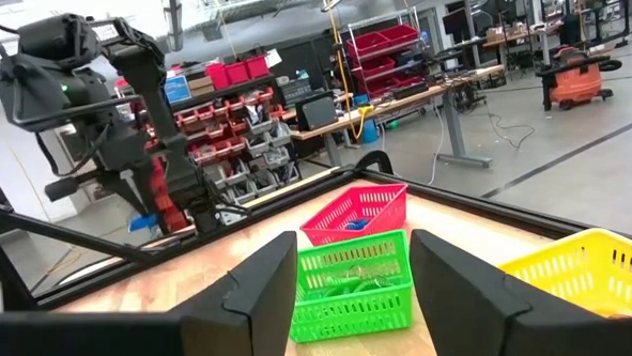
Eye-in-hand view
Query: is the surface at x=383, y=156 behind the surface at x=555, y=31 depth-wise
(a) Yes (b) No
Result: b
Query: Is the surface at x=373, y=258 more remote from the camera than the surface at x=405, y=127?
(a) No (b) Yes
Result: a
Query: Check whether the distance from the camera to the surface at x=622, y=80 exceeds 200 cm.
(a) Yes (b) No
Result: a
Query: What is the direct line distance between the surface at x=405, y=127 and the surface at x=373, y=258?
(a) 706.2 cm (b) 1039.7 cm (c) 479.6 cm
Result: c
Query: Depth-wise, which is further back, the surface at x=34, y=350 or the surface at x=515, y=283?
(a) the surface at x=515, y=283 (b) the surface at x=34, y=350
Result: a
